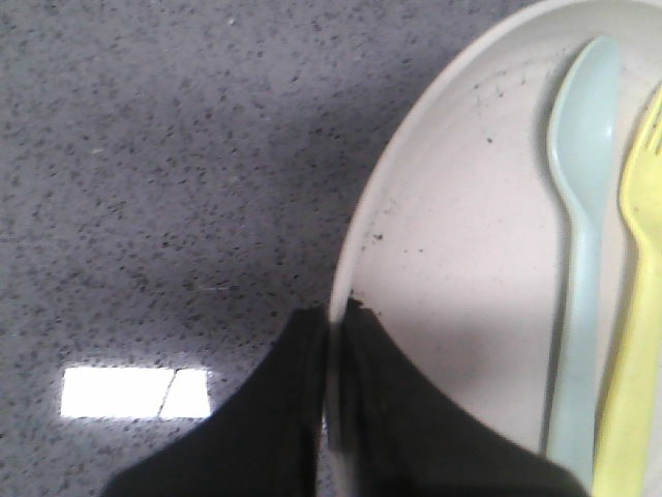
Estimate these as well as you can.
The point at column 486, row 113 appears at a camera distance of 0.16 m.
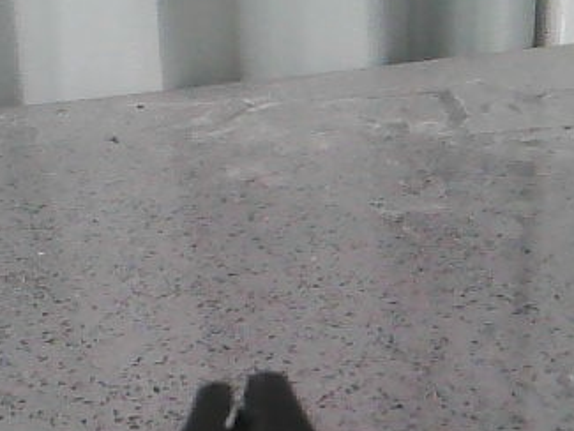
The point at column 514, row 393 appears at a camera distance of 0.28 m.
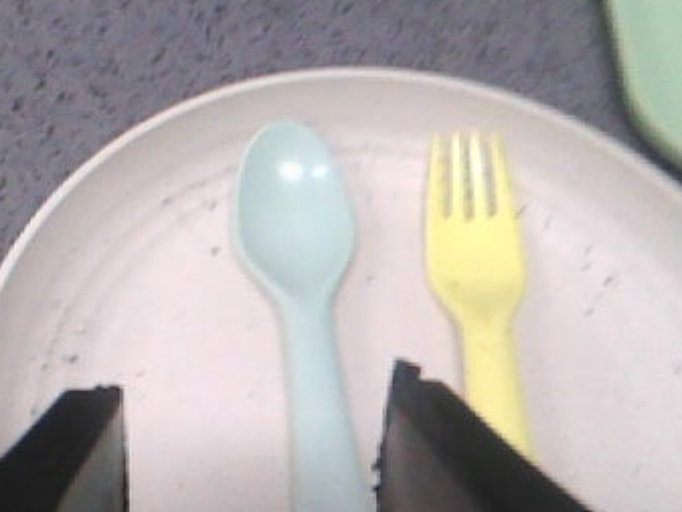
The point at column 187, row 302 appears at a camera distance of 0.26 m.
